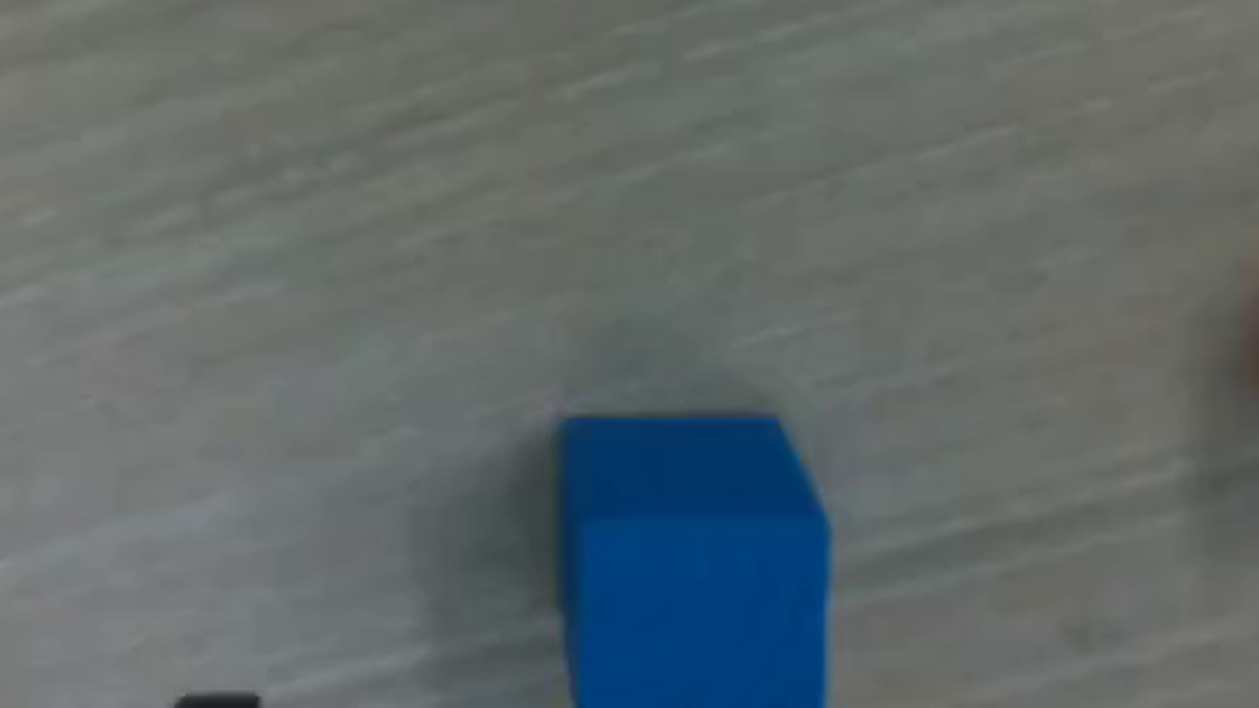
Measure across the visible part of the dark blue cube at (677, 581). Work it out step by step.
Actual size: about 2.6 cm
Edge pixels: (564, 581), (828, 581)
Apparent size = 828 - 564 = 264 px
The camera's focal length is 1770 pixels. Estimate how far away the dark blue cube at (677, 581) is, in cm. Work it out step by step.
Distance from the camera = focal length * actual size / apparent size = 1770 * 2.6 / 264 = 17.4 cm
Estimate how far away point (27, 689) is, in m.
0.210
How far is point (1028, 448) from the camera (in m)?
0.204
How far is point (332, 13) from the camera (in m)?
0.194
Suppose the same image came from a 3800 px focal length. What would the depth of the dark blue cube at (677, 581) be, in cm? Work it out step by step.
Distance from the camera = focal length * actual size / apparent size = 3800 * 2.6 / 264 = 37.4 cm
